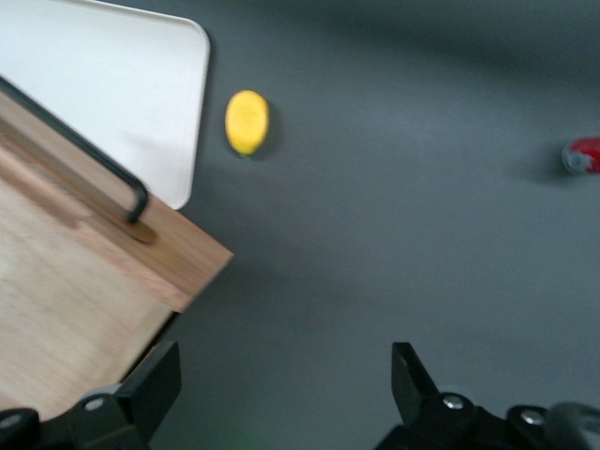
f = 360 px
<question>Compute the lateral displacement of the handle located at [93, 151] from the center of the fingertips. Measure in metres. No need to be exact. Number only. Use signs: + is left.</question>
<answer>0.13</answer>
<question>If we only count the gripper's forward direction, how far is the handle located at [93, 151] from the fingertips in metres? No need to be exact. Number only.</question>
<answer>0.09</answer>
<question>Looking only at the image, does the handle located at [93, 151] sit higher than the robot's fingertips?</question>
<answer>yes</answer>
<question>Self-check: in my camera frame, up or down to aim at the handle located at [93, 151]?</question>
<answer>up</answer>
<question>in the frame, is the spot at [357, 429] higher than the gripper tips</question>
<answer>no</answer>
